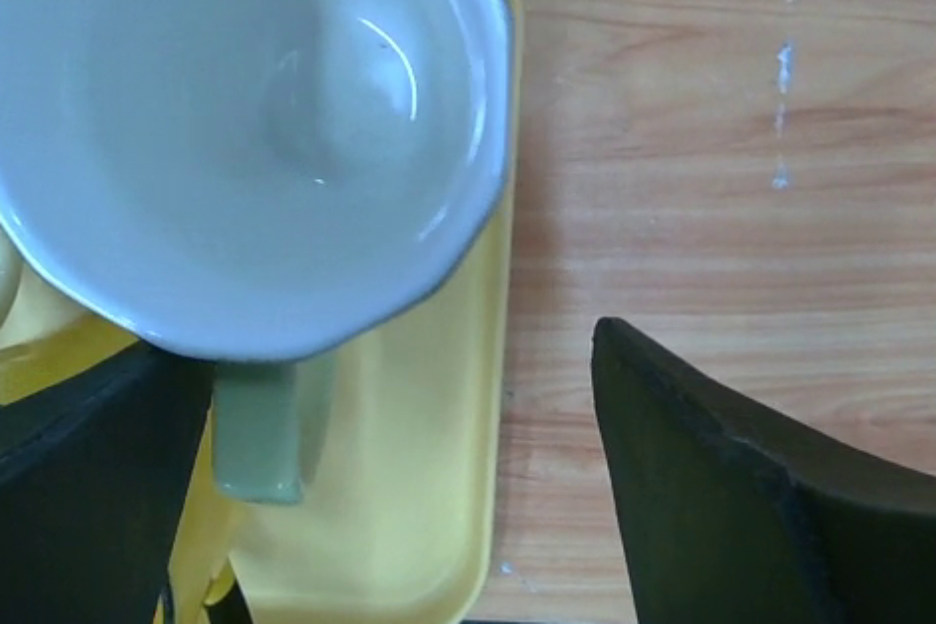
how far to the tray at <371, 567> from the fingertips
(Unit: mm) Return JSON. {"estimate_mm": 128}
